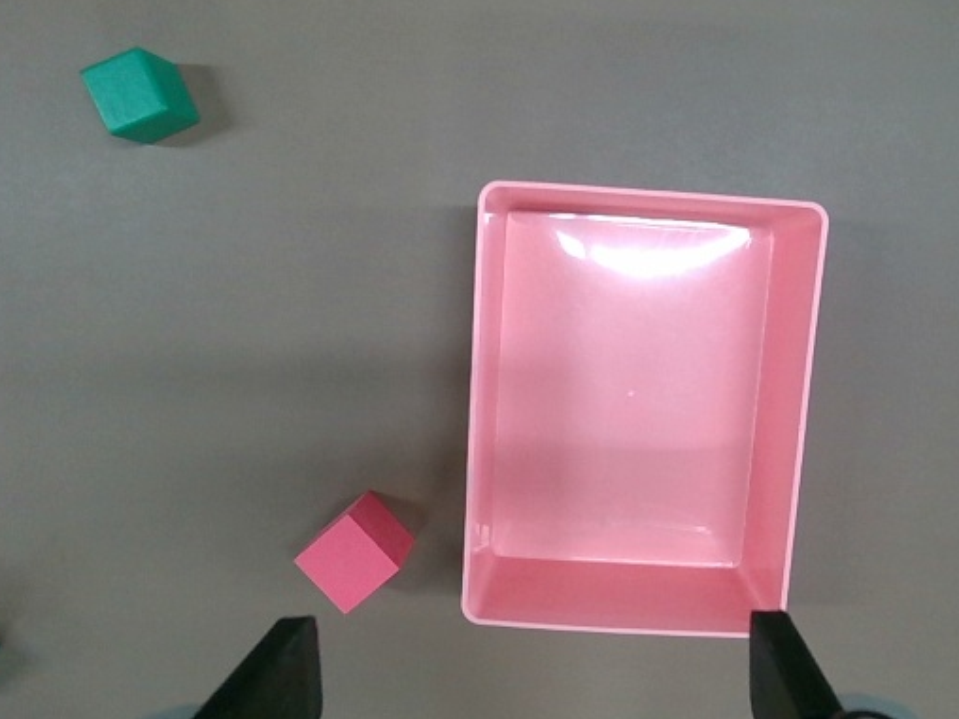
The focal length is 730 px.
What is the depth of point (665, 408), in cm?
61.7
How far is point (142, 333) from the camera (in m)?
0.605
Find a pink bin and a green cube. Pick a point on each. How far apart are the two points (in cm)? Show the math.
Pink bin: at (644, 317), depth ≈ 60.6 cm
Green cube: at (136, 87), depth ≈ 52.6 cm
Gap in the image plane ≈ 40.9 cm
Depth gap = 60.6 - 52.6 = 8.0 cm
Total distance = √(gap in the image plane² + depth gap²) = √(40.9² + 8.0²) = 41.7 cm
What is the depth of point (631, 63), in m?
0.578
